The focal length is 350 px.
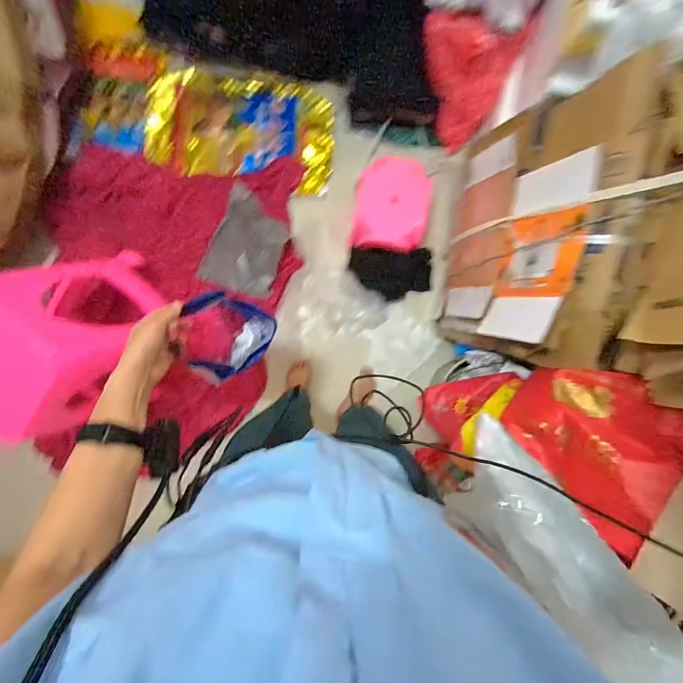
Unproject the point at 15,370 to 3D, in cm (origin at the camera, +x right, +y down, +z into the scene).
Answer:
(-90.7, 8.0, 96.2)

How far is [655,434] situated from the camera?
54.2 centimetres

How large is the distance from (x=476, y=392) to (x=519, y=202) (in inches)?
19.38

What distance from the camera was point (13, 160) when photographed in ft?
3.149

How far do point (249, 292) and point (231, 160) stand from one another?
48.3 centimetres

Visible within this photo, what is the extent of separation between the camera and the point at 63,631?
0.152 meters

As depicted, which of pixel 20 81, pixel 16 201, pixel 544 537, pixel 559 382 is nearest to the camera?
pixel 544 537

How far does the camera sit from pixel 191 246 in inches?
49.04

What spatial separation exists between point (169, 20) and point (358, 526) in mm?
1558

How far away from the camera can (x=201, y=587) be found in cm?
16.2

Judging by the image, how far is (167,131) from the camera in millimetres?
1195

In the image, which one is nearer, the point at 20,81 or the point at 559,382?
the point at 559,382

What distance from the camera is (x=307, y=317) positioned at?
1243 mm

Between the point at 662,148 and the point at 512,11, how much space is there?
53.7cm

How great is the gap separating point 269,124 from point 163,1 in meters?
0.441

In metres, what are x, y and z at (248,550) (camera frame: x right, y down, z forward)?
(-0.050, 0.112, 0.185)

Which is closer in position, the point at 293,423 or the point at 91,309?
the point at 293,423

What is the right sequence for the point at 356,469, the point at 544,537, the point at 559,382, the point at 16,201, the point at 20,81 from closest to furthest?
the point at 356,469 < the point at 544,537 < the point at 559,382 < the point at 20,81 < the point at 16,201

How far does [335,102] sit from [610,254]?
106.1 cm

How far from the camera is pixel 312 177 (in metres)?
1.234

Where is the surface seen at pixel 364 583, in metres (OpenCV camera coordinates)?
(0.012, 0.126, 0.181)

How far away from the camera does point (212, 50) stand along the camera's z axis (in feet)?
3.832

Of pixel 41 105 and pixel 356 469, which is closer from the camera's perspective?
pixel 356 469
